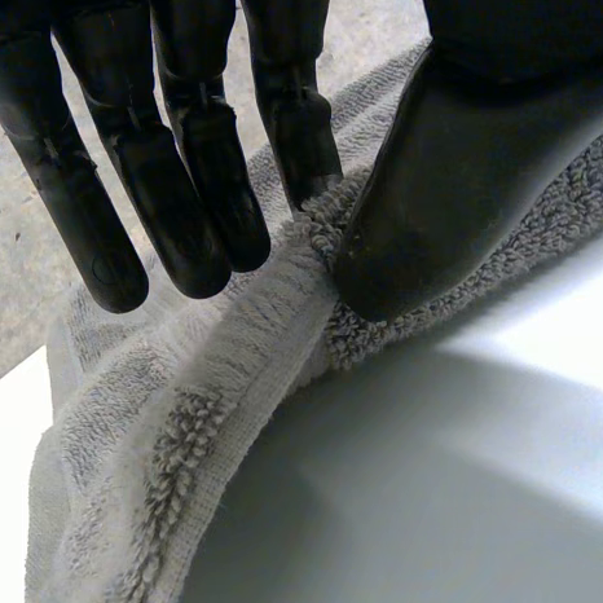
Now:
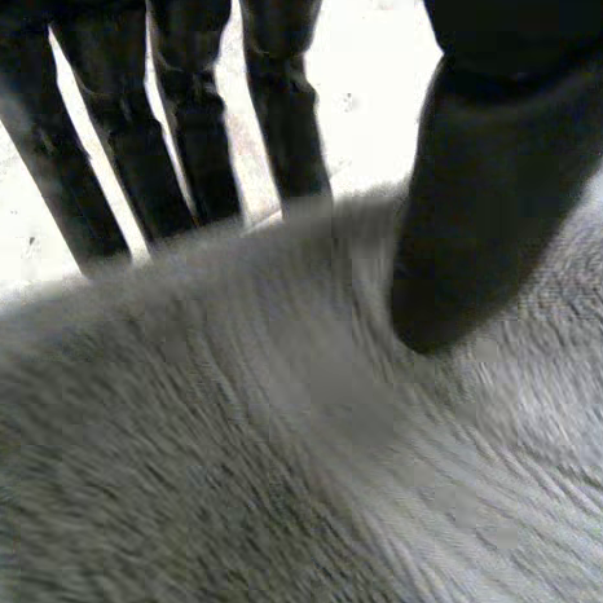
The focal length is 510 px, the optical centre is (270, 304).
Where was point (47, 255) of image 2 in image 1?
[33, 249]
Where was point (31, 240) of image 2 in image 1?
[17, 236]
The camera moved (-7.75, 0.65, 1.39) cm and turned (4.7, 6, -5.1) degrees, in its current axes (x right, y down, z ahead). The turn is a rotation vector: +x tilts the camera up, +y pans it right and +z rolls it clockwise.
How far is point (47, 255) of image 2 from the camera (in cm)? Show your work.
Match in image 1: (33, 249)
Lens distortion: small
With the camera's turn undone = (33, 249) rotated by (-4.7, -6, 5.1) degrees = (-29, 265)
Shift in x = -29 − 47 = -76 px
Pixels from centre = -29 − 270 = -299 px
Depth = (focal length × move right − pixels from centre × move ahead) ÷ shift = (510 × (-7.75) − (-299) × 1.39) ÷ (-76) = (-3952.5 − (-415.61)) ÷ (-76) = -3536.89 ÷ (-76) = 46.5 cm
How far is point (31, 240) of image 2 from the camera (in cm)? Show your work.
Match in image 1: (17, 236)
Lens distortion: small
With the camera's turn undone = (17, 236) rotated by (-4.7, -6, 5.1) degrees = (-45, 250)
Shift in x = -45 − 31 = -76 px
Pixels from centre = -45 − 270 = -315 px
Depth = (focal length × move right − pixels from centre × move ahead) ÷ shift = (510 × (-7.75) − (-315) × 1.39) ÷ (-76) = (-3952.5 − (-437.85)) ÷ (-76) = -3514.65 ÷ (-76) = 46.2 cm
